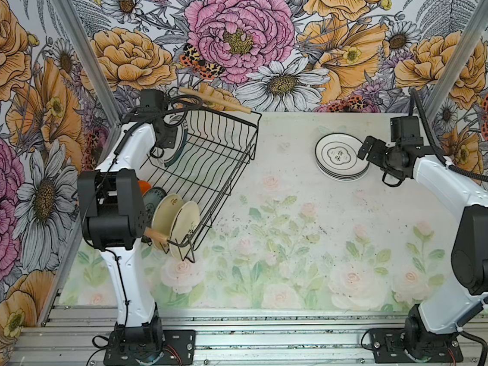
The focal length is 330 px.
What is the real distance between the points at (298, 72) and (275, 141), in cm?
25.3
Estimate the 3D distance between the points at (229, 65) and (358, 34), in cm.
42.7
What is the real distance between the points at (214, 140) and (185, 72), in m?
0.26
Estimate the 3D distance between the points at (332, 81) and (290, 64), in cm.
16.9
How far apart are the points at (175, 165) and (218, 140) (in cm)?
16.3
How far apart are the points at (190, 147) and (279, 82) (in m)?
0.39
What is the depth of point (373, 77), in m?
1.15
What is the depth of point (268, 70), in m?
1.12
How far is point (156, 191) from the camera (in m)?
0.91
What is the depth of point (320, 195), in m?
1.03
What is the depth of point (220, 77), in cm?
114.9
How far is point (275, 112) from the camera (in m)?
1.28
